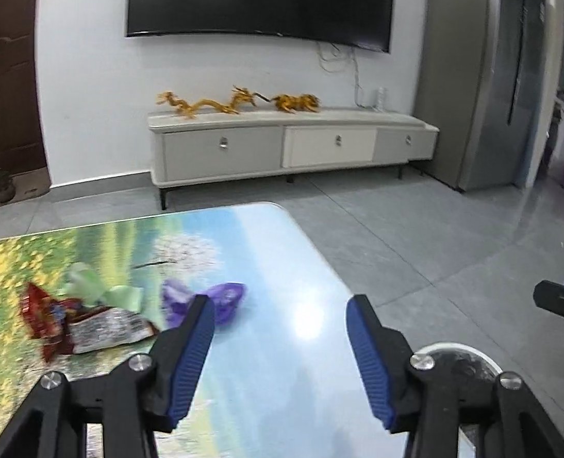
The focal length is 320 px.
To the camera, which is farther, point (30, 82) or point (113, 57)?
point (30, 82)

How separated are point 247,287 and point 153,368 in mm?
306

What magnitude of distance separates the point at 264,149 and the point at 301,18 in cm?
76.0

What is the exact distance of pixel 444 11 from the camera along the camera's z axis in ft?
5.191

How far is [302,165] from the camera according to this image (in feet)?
5.390

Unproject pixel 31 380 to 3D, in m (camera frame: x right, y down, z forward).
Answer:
(-0.251, 0.155, 0.216)

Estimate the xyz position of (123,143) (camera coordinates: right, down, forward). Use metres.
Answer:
(-0.823, -0.437, 1.461)

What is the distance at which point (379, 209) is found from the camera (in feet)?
5.240

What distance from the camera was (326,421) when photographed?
237mm

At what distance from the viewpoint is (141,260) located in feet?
1.315

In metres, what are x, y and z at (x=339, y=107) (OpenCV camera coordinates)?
(0.366, -0.759, 1.867)

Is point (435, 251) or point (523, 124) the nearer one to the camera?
point (435, 251)

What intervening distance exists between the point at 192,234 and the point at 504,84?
7.110ft

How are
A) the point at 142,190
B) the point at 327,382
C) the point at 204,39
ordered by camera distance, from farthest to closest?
1. the point at 142,190
2. the point at 204,39
3. the point at 327,382

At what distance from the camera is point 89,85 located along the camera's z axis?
1.225 meters

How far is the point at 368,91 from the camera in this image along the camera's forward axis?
6.225 ft

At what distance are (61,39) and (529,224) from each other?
2909mm

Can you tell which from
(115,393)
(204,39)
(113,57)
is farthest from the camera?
(204,39)

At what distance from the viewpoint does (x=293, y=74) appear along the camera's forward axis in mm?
1636

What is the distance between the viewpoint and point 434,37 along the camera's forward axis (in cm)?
174.5

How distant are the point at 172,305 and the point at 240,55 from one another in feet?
5.011

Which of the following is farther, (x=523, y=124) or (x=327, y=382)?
(x=523, y=124)

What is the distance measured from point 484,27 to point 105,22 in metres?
2.135
